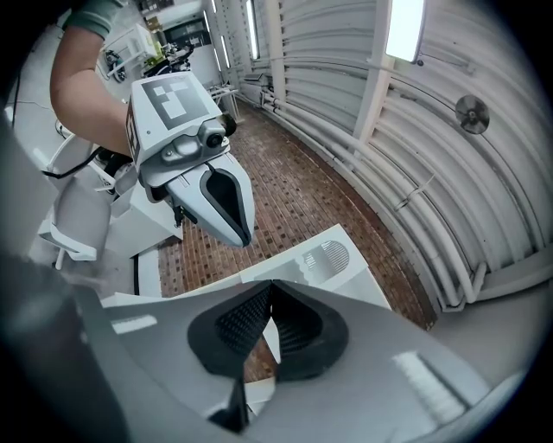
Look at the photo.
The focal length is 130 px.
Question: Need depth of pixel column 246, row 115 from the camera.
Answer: Its depth is about 242.2 cm.

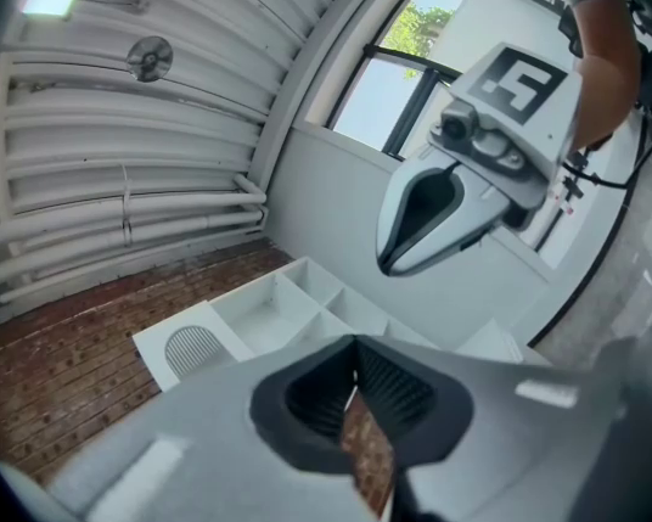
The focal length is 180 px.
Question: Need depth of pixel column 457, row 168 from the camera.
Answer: Its depth is about 10.3 cm.

